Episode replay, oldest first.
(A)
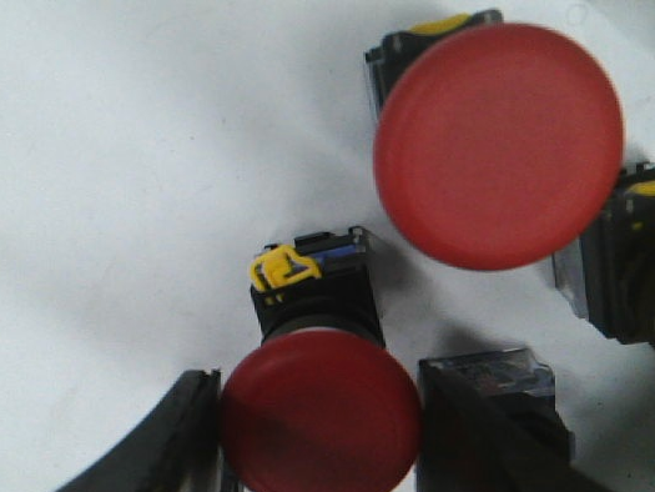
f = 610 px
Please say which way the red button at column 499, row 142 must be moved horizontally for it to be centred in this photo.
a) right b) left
b
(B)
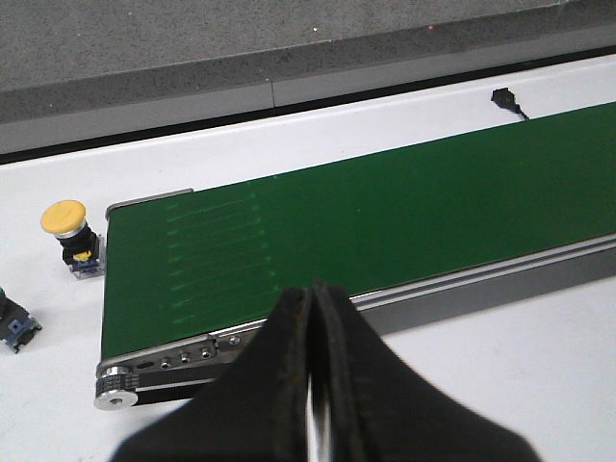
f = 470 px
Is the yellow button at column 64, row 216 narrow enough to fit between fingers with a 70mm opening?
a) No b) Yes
b
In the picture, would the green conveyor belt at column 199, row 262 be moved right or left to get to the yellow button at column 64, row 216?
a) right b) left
b
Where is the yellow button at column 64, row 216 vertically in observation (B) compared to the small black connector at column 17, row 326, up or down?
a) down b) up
b
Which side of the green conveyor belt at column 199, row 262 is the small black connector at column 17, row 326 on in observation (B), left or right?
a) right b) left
b
